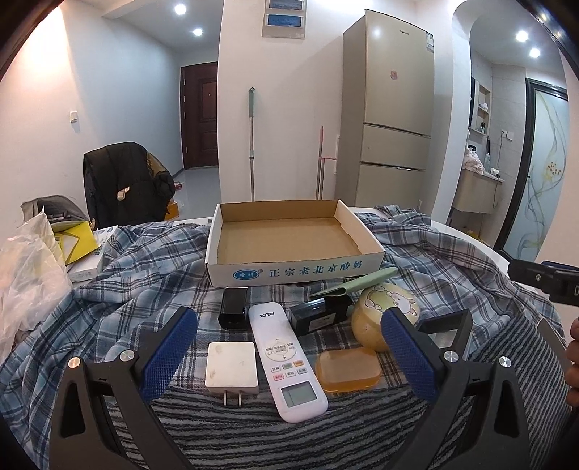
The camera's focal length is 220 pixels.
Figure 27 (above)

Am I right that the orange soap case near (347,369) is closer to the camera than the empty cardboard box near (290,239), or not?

Yes

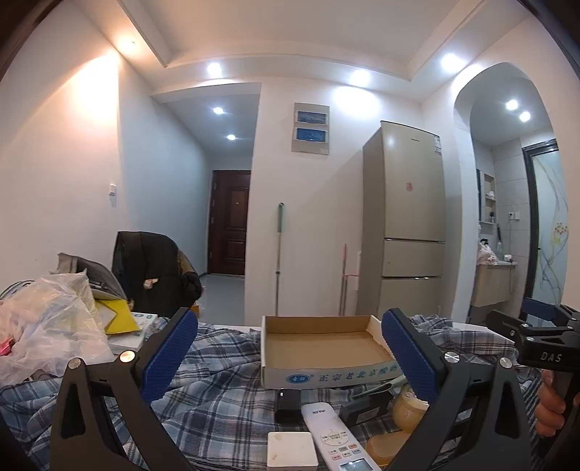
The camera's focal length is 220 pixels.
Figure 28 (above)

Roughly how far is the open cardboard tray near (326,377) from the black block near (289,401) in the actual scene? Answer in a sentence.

The distance is about 7.0 cm.

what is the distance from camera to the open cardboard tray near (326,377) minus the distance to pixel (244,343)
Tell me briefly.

-11.5 cm, approximately.

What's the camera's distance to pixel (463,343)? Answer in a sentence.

The camera is 31.8 cm from pixel (463,343).

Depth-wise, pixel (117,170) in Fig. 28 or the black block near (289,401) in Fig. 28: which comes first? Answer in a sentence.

The black block near (289,401) in Fig. 28 is closer.

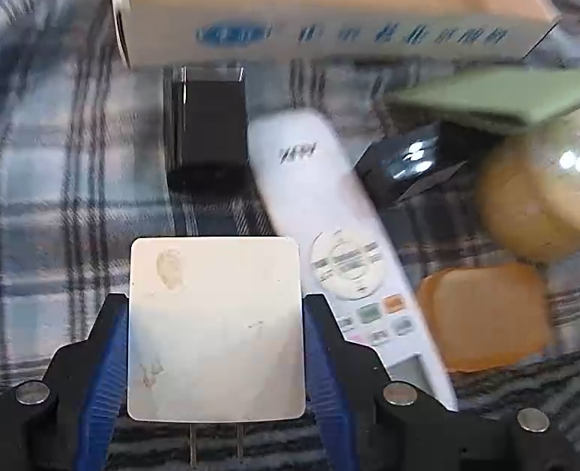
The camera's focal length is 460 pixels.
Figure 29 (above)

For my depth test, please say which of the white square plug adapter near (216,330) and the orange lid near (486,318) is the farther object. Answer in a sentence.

That would be the orange lid.

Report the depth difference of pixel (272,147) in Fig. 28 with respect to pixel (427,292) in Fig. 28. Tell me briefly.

By about 41.6 cm.

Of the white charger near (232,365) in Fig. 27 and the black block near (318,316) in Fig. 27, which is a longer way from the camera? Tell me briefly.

Farther: the black block

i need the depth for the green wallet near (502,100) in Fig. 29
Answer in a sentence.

The camera is 16.8 cm from the green wallet near (502,100) in Fig. 29.

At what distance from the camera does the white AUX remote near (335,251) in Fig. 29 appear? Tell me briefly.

Maybe 17.1 cm.

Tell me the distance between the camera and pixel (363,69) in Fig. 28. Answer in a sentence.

Pixel (363,69) in Fig. 28 sits about 148.7 cm away.

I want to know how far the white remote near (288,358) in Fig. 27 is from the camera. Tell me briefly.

18.4 cm, roughly.

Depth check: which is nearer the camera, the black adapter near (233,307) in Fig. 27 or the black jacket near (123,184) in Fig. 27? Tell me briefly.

The black adapter, I think.

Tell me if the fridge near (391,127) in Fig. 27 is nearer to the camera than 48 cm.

No

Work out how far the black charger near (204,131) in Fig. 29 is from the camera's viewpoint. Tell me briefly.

Maybe 16.3 cm.

